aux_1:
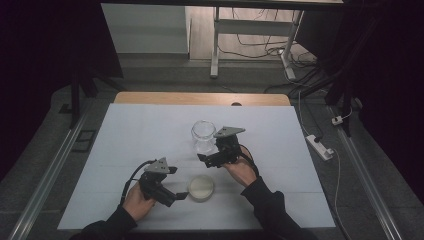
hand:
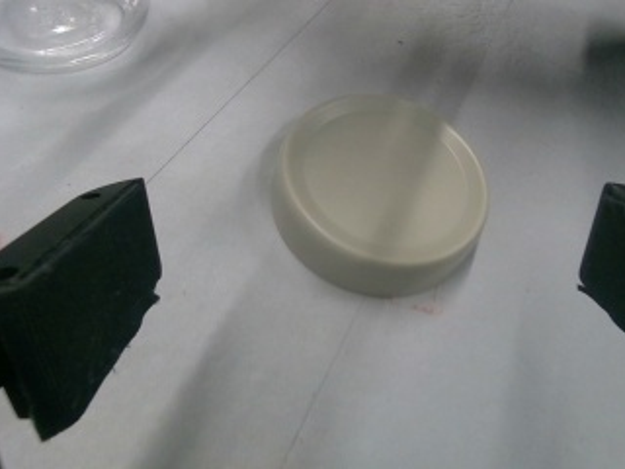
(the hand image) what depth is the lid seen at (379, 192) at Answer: 15.3 cm.
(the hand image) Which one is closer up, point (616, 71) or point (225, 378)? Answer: Point (225, 378).
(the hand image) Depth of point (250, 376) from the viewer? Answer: 13.4 cm.
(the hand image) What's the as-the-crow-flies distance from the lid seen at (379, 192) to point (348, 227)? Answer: 2.1 cm.
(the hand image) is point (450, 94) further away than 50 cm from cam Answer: Nope.
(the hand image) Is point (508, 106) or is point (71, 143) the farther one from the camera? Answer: Point (508, 106).
